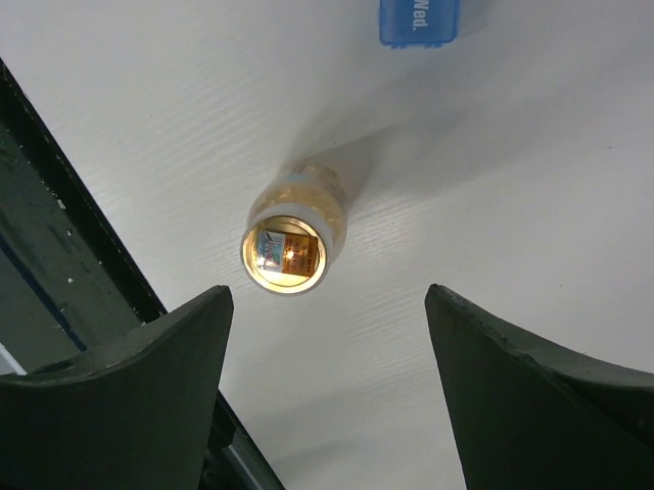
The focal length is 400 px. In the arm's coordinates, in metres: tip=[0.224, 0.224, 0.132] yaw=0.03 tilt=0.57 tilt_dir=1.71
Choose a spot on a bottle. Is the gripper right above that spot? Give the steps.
Bottle: at (293, 239)
Where the gripper would land: (333, 267)
Offset right in the picture ~ -0.017 m
Offset up in the picture ~ 0.014 m
Picture right, in the arm's axes = (cos(yaw), sin(yaw)) = (cos(0.03), sin(0.03)) = (1.000, 0.030)
Picture up, in the arm's axes = (-sin(yaw), cos(yaw)) = (-0.030, 1.000)
Move = offset right * picture right + offset up * picture up = -0.017 * (1.000, 0.030) + 0.014 * (-0.030, 1.000) = (-0.017, 0.013) m
New position = tip + move = (0.224, 0.224) + (-0.017, 0.013) = (0.207, 0.237) m
Length of the move = sqrt((-0.017)**2 + 0.013**2) = 0.021 m
Lined up (within 0.02 m)? 0.021 >= 0.02, so no
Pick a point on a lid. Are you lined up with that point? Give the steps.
Lid: at (410, 22)
Where the gripper would land: (333, 267)
Offset right in the picture ~ 0.034 m
Offset up in the picture ~ 0.108 m
Picture right, in the arm's axes = (cos(yaw), sin(yaw)) = (cos(0.03), sin(0.03)) = (1.000, 0.030)
Picture up, in the arm's axes = (-sin(yaw), cos(yaw)) = (-0.030, 1.000)
Move = offset right * picture right + offset up * picture up = 0.034 * (1.000, 0.030) + 0.108 * (-0.030, 1.000) = (0.031, 0.109) m
New position = tip + move = (0.224, 0.224) + (0.031, 0.109) = (0.255, 0.333) m
Length of the move = sqrt(0.031**2 + 0.109**2) = 0.113 m
Lined up (within 0.02 m)? 0.113 >= 0.02, so no
